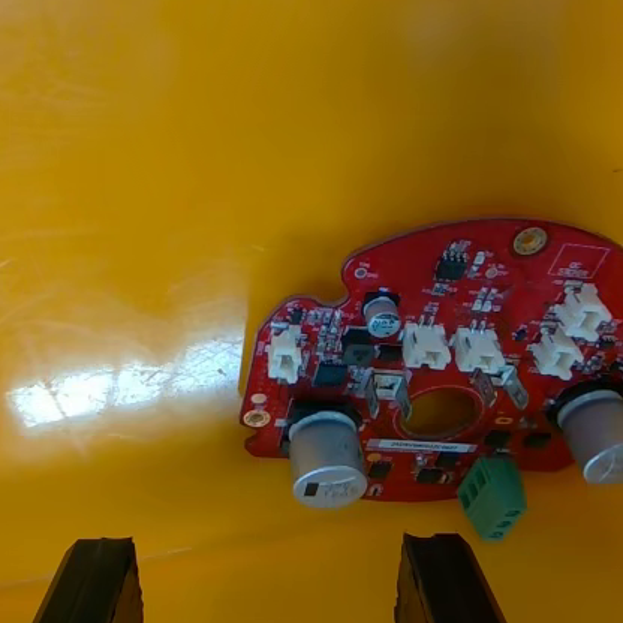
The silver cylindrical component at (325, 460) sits 12 centimetres from the camera.
